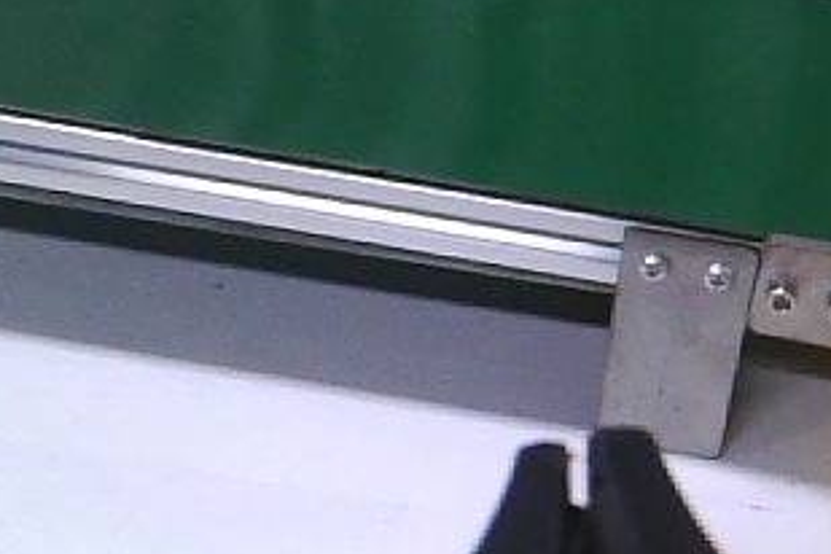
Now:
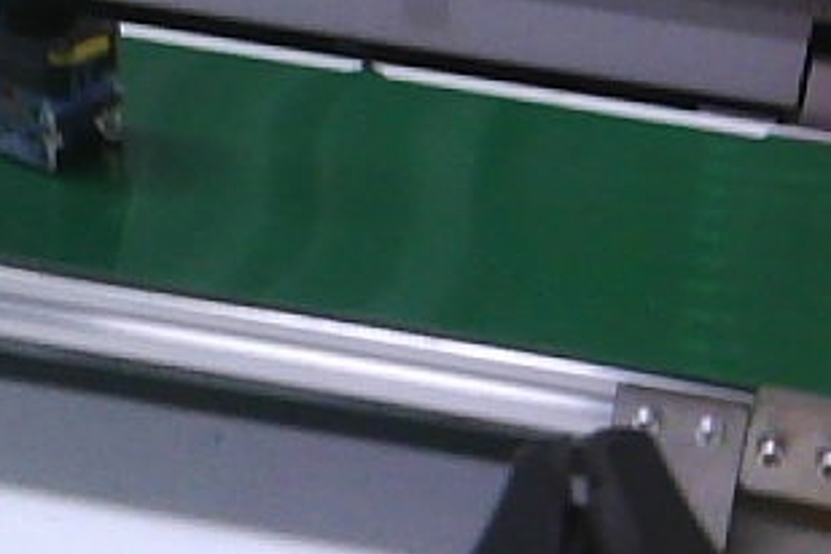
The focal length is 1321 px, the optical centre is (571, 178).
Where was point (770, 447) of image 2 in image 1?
[780, 293]
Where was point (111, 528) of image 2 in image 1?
[114, 377]
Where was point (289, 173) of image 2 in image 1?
[287, 22]
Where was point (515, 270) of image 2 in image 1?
[520, 118]
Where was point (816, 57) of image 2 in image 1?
out of view
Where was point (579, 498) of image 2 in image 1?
on the gripper
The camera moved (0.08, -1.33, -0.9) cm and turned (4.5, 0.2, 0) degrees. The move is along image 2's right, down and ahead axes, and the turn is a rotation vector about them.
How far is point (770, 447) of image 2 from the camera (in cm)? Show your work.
Match in image 1: (780, 293)
Lens distortion: small
Without the rotation = (780, 293) rotated by (-4.5, -0.2, 0) degrees = (777, 398)
Disparity in y = 398 - 447 = -49 px
Pixels from centre = 398 - 178 = 220 px
Depth = (focal length * move down - pixels from centre * move ahead) / disparity = (1321 * (-1.33) - 220 * (-0.9)) / (-49) = (-1756.93 - (-198)) / (-49) = -1558.93 / (-49) = 31.8 cm
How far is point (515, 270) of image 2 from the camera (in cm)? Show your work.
Match in image 1: (520, 118)
Lens distortion: small
Without the rotation = (520, 118) rotated by (-4.5, -0.2, 0) degrees = (515, 222)
Disparity in y = 222 - 270 = -48 px
Pixels from centre = 222 - 178 = 44 px
Depth = (focal length * move down - pixels from centre * move ahead) / disparity = (1321 * (-1.33) - 44 * (-0.9)) / (-48) = (-1756.93 - (-39.6)) / (-48) = -1717.33 / (-48) = 35.8 cm
